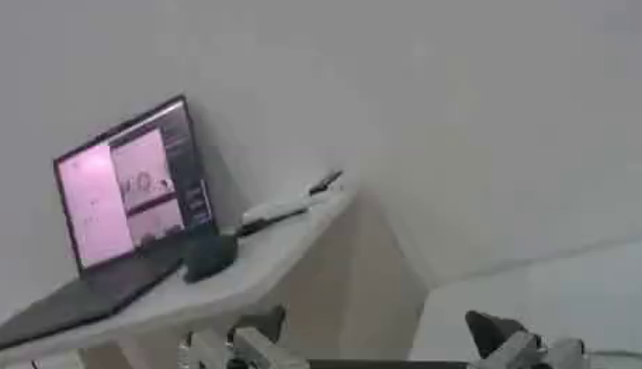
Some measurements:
Q: How far from the point at (427,177) is the point at (156,267), in centimeters?
A: Approximately 41.7 cm
Q: what depth is the point at (113,272) at
Report lengths in centimeters.
A: Approximately 77.0 cm
Q: distance from the point at (54,213) to the point at (94,190), in centimeters?
A: Approximately 19.4 cm
Q: I'd like to know the distance between the point at (486,41) and the point at (113,272). Report lengths in centimeters.
A: Approximately 66.8 cm
Q: Tell me the distance from the camera to the point at (135,279). Report lengths in centimeters.
A: Approximately 65.5 cm
Q: Could you check which is nearer to the camera, the point at (54,213) or the point at (427,177)?
A: The point at (427,177)
Q: Hey, which is nearer the camera, the point at (94,190) or the point at (156,267)?
A: The point at (156,267)
